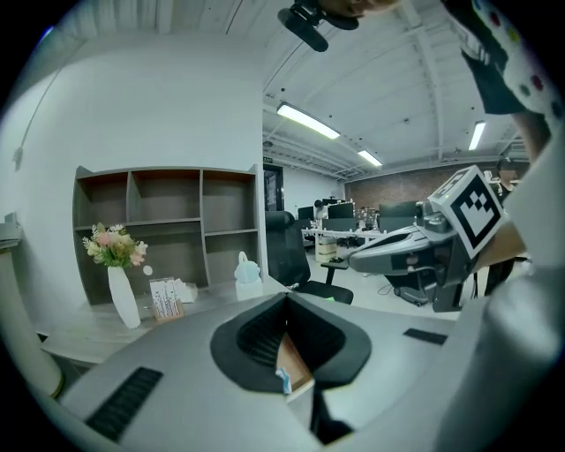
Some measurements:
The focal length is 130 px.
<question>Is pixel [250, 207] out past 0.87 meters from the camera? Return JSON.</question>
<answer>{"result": false}</answer>
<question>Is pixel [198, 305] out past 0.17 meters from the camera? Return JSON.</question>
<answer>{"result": true}</answer>
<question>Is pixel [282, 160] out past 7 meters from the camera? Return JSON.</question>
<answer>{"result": false}</answer>
